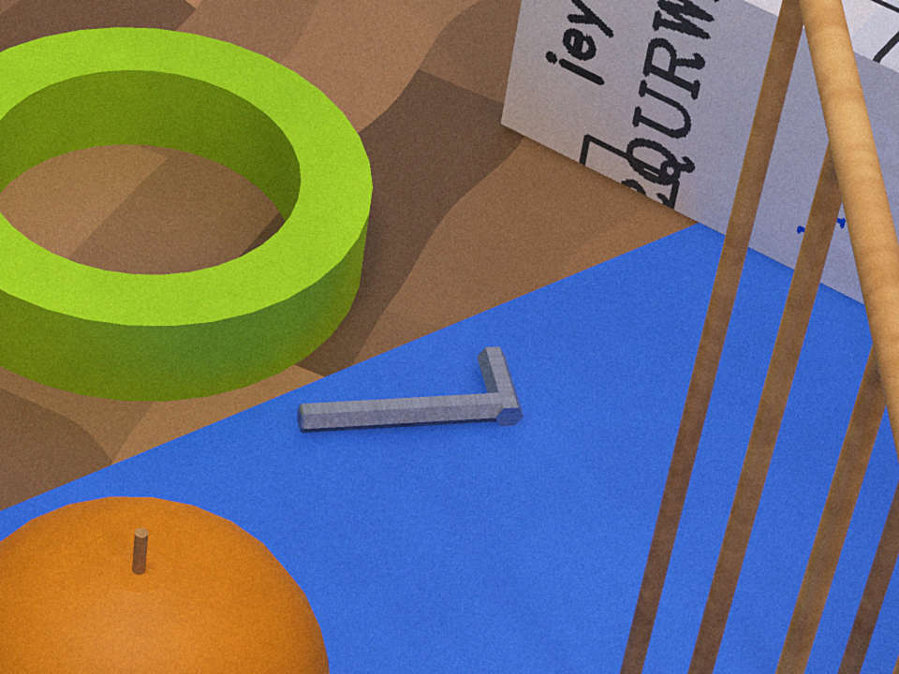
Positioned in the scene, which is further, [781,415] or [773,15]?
[773,15]

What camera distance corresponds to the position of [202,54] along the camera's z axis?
0.75 m

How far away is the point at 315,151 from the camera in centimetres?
73.2

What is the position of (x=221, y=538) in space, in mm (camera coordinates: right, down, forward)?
(-44, 39, 574)

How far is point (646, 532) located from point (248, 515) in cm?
9.1

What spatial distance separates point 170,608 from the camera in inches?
21.85

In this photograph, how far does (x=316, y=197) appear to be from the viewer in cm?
71.9

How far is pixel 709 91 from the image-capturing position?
0.74m

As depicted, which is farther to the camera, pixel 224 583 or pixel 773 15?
pixel 773 15

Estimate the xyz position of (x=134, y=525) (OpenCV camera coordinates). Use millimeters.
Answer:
(-60, 36, 570)

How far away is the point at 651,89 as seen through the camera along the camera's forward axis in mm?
750

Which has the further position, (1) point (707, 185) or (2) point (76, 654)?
(1) point (707, 185)

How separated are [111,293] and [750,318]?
161 mm

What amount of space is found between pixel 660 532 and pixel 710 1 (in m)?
0.18

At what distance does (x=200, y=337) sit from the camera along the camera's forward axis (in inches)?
27.00

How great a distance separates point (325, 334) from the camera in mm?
717

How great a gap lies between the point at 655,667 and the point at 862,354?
12.1 centimetres
